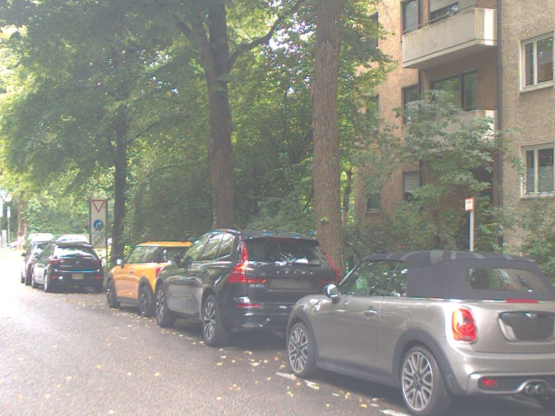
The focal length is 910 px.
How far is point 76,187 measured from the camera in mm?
34875

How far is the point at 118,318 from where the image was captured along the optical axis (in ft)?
55.4

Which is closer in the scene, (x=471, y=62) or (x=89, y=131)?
(x=471, y=62)

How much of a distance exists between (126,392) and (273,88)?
20.6m

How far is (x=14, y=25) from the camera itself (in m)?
21.5

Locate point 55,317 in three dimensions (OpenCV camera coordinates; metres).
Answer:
(-4.21, 1.97, 17.06)

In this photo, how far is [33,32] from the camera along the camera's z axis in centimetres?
2150

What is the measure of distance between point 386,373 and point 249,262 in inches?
165

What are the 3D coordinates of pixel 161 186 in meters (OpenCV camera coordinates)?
(-3.61, -0.63, 28.20)

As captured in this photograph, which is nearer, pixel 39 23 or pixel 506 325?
pixel 506 325

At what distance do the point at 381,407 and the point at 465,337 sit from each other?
3.56ft

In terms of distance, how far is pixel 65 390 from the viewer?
8933mm

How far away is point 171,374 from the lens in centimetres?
1018

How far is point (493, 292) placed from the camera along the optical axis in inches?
318

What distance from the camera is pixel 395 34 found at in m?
31.9

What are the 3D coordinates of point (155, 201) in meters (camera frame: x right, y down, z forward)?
(-3.59, -0.18, 26.60)

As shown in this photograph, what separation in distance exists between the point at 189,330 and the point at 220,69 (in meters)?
9.21

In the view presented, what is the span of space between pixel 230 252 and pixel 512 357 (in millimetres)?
5389

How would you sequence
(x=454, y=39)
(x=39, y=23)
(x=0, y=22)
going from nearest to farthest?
(x=39, y=23) < (x=0, y=22) < (x=454, y=39)

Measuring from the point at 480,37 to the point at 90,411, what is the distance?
20.7 metres

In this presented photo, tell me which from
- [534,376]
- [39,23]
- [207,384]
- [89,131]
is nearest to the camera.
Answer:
[534,376]

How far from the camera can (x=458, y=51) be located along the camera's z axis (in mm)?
27110

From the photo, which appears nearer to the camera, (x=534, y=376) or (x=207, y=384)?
(x=534, y=376)
